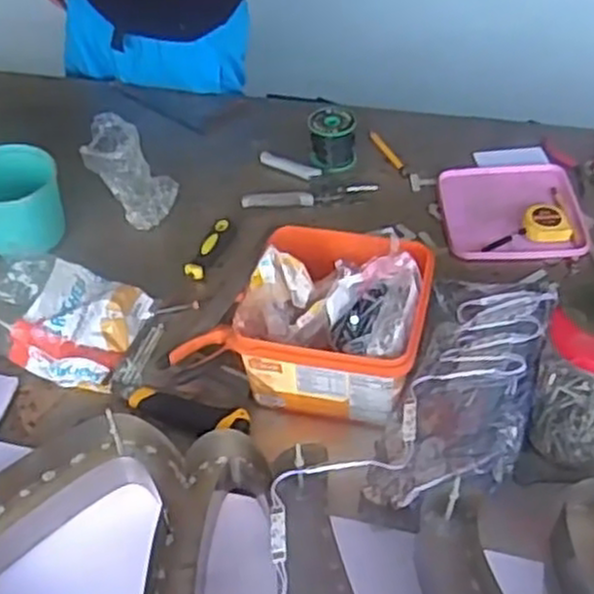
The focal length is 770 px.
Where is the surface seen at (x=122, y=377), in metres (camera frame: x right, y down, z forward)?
(-0.201, 0.093, 0.888)

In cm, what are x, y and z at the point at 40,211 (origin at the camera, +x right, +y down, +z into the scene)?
(-33.0, -11.0, 100.7)

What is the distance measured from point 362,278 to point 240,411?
7.68 inches

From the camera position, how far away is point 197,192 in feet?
3.754

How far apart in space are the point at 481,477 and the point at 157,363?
41.6 centimetres

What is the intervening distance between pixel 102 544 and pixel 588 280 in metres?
0.550

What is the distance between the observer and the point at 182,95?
4.494 ft

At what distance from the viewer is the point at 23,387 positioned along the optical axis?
89.8cm

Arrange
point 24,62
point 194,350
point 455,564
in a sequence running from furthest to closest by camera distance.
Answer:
1. point 24,62
2. point 194,350
3. point 455,564

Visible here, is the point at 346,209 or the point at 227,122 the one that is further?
the point at 227,122

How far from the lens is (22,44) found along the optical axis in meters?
2.511

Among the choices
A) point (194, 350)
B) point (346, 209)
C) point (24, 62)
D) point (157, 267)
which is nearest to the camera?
point (194, 350)

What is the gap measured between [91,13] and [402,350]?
0.914 metres

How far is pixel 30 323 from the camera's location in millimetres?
870

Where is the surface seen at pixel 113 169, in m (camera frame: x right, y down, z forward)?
(-0.245, -0.169, 1.043)

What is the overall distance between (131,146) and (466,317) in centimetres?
50.6

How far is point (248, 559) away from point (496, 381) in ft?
0.981

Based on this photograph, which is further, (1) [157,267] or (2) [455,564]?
(1) [157,267]

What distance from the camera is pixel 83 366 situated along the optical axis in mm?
883

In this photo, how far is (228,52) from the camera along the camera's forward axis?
1.316m

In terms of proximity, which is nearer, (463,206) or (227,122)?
(463,206)

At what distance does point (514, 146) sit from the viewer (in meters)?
1.209

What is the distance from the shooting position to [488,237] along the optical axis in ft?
3.412
